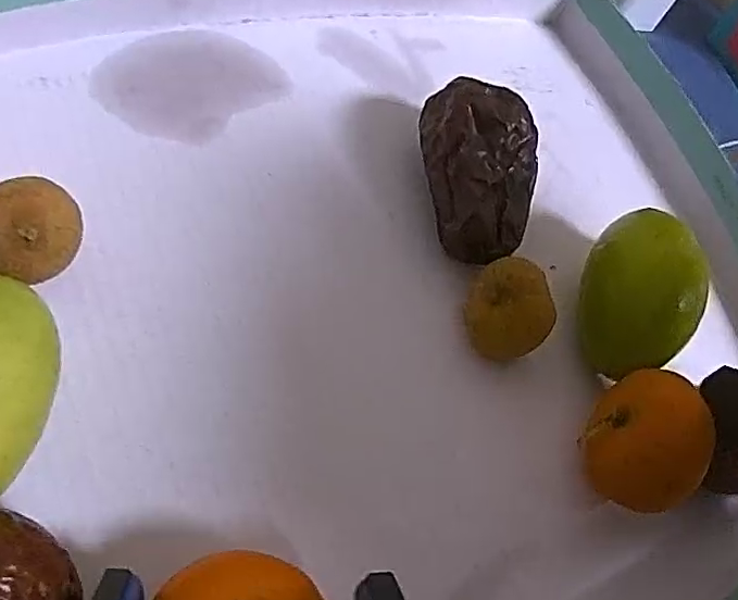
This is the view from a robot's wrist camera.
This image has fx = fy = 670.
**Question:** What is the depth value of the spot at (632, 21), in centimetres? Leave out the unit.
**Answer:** 31.0

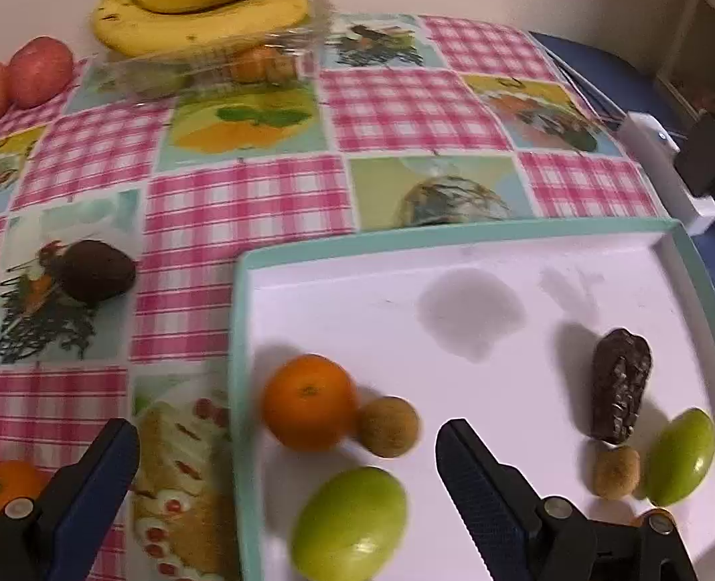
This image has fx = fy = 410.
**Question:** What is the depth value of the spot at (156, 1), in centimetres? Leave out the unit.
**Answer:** 23.3

